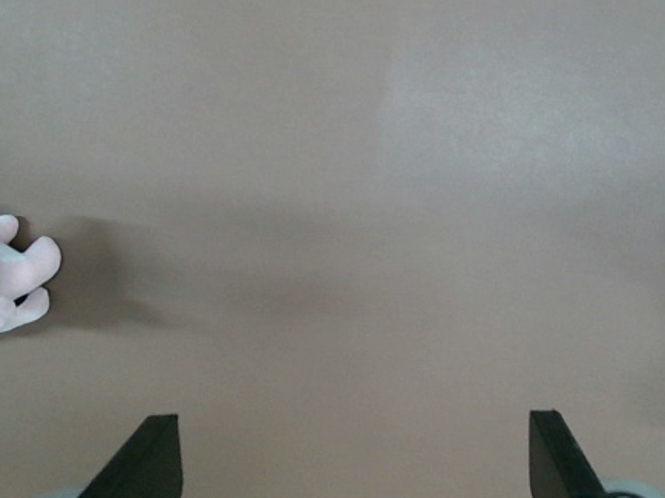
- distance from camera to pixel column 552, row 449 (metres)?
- Its depth is about 0.126 m.
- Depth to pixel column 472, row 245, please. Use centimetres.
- 61.3 cm from the camera.
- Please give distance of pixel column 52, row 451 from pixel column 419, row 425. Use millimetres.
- Approximately 406 mm.
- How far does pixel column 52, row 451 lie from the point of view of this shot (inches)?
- 27.7 in.
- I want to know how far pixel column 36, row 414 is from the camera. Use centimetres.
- The camera is 69.9 cm from pixel column 36, row 414.
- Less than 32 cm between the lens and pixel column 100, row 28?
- no
